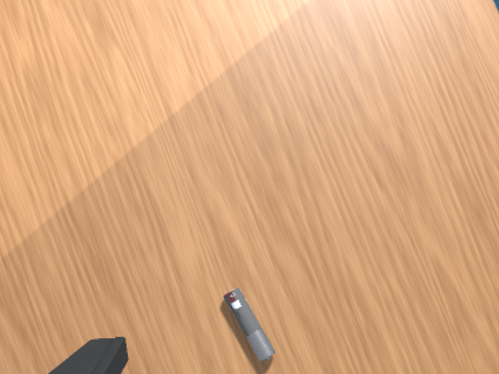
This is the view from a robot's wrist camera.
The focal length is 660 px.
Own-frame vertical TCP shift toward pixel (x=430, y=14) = up
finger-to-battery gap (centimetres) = 25.7
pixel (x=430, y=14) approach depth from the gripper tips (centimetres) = 35.1
